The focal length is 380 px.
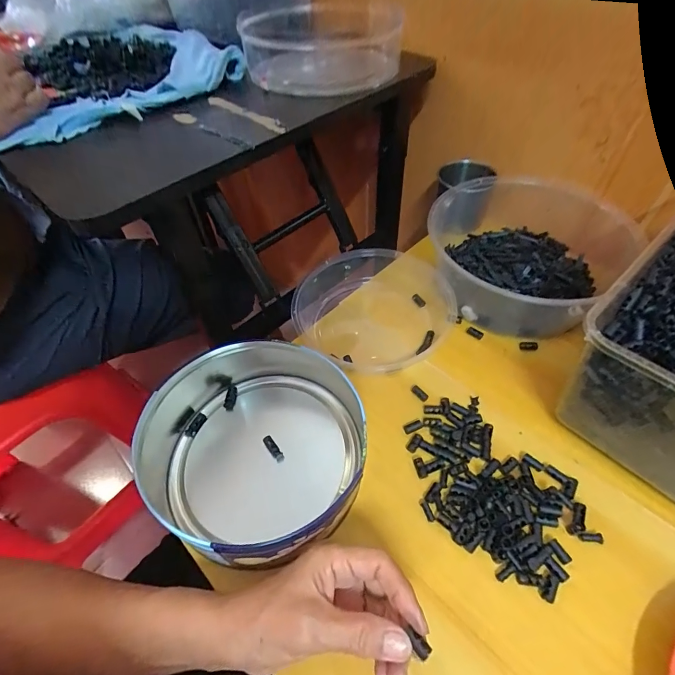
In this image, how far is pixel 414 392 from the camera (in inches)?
16.19

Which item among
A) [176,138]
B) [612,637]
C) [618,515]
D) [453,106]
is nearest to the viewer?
[612,637]

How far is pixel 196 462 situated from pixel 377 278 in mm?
352

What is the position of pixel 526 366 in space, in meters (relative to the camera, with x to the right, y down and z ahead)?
(0.221, 0.034, 0.441)

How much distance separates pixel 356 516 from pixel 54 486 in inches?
37.53

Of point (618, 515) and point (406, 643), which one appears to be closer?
point (406, 643)

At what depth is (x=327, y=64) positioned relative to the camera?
54.5cm

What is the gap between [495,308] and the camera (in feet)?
1.48

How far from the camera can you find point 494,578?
30.5cm

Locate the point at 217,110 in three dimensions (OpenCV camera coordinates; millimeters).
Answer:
(-134, -253, 420)

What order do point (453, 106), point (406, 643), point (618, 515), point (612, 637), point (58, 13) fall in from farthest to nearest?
1. point (58, 13)
2. point (453, 106)
3. point (618, 515)
4. point (612, 637)
5. point (406, 643)

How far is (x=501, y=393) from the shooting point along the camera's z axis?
41.6 cm

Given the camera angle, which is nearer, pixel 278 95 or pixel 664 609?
pixel 664 609

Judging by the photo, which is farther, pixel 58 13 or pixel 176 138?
pixel 58 13

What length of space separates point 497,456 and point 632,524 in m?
0.12

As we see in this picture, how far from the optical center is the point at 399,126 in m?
0.52

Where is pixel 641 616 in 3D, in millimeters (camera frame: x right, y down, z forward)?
(231, 212, 287)

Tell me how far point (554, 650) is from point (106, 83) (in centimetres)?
75.4

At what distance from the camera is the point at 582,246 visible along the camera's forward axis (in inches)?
19.43

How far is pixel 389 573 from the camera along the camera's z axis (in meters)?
0.26

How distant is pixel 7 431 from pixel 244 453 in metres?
0.35

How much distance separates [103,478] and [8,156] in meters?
0.83

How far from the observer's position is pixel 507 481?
34.1 centimetres
